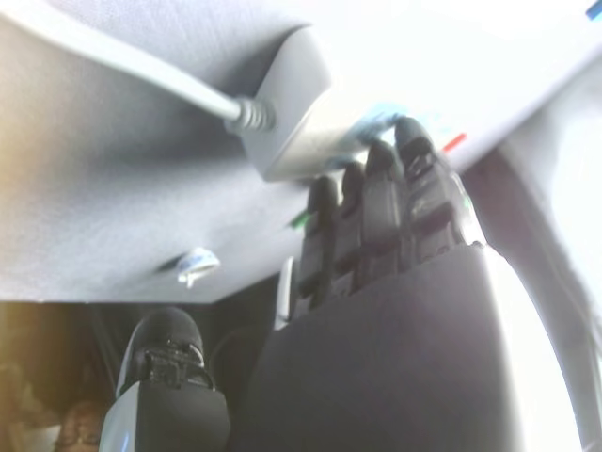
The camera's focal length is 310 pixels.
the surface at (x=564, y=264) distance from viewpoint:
0.677 m
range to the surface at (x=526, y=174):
0.653 m
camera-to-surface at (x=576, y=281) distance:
0.671 m
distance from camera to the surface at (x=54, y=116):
0.103 m
